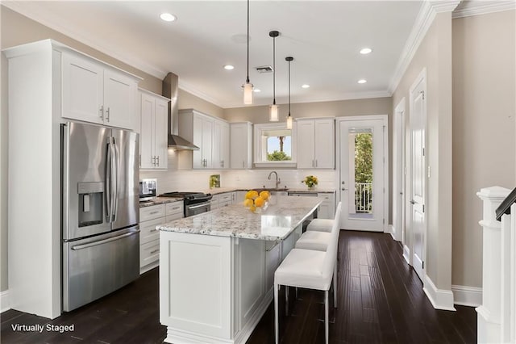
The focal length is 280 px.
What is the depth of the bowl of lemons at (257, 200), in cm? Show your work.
Endpoints: (243, 200), (269, 200)
Real span ≈ 26.9 cm
Span in the image = 269 - 243 = 26 px
Depth = focal length · real span / span in the image = 280 · 26.9 / 26 = 289.7 cm
